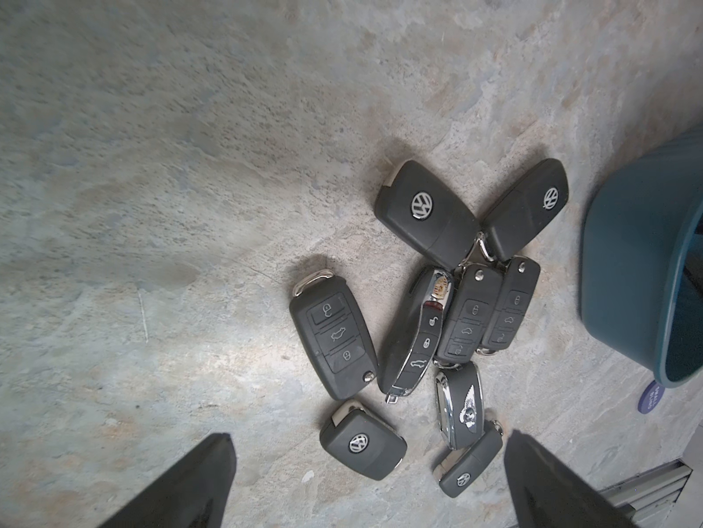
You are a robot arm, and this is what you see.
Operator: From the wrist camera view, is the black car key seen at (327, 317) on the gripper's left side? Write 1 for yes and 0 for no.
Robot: 1
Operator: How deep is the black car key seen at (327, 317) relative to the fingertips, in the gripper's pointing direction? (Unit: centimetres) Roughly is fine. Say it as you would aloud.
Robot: Six centimetres.
